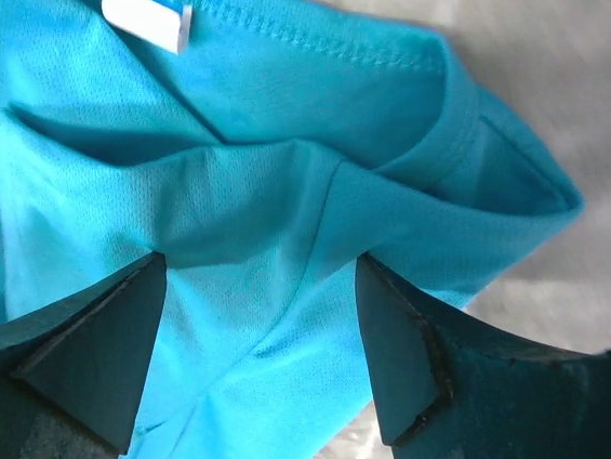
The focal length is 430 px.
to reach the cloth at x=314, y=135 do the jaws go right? yes
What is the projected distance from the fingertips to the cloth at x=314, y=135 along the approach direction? 21 mm
